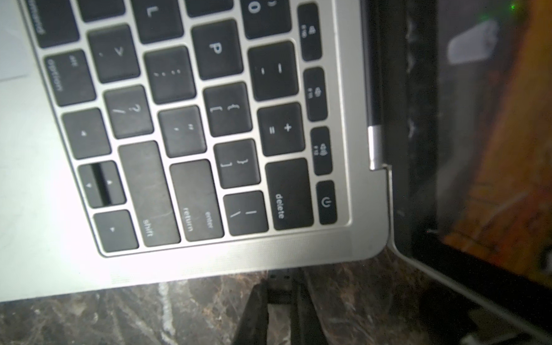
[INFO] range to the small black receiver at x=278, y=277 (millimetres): 94
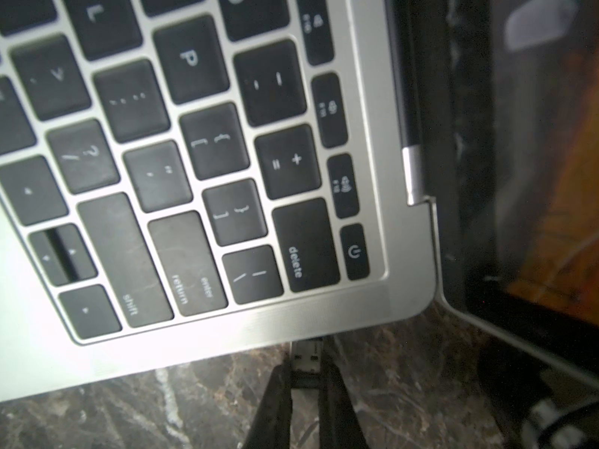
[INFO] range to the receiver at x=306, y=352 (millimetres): 94
